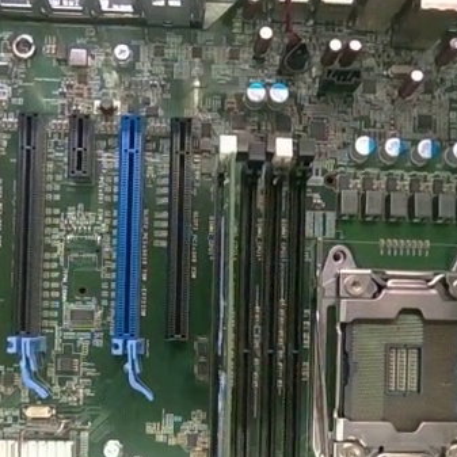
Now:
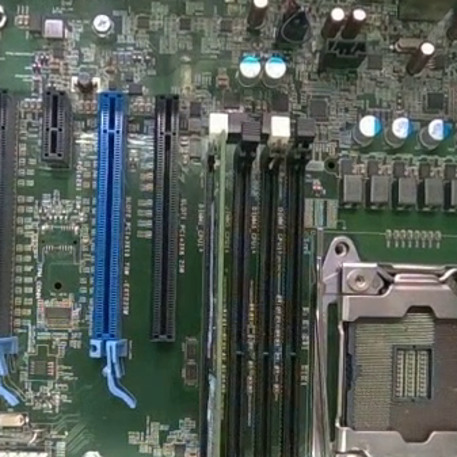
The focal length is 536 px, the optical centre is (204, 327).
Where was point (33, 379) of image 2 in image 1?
[59, 374]
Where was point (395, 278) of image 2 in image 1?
[387, 283]
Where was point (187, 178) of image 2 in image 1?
[199, 192]
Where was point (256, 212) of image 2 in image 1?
[262, 223]
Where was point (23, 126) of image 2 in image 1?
[50, 145]
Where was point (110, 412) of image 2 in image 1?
[129, 405]
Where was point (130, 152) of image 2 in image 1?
[148, 169]
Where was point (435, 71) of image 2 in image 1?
[425, 94]
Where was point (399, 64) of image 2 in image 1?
[392, 88]
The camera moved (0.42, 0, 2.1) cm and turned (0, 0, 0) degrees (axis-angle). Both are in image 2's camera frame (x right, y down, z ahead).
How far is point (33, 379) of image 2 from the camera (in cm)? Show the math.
Same point in image 1: (59, 374)
Lens distortion: small
With the camera's turn undone = (59, 374) rotated by (0, 0, 0) degrees = (59, 374)
Parallax in x = 59 - 33 = 26 px
Pixels from centre = 59 - 204 = -145 px
Depth = (focal length * move right - pixels from centre * move ahead) / parallax = (536 * 0.42 - (-145) * 2.1) / 26 = (225.12 - (-304.5)) / 26 = 529.62 / 26 = 20.4 cm
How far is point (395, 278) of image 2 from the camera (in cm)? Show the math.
Same point in image 1: (387, 283)
Lens distortion: small
With the camera's turn undone = (387, 283) rotated by (0, 0, 0) degrees = (387, 283)
Parallax in x = 387 - 395 = -8 px, too small to triangulate
Depth by eye ~ 20.3 cm
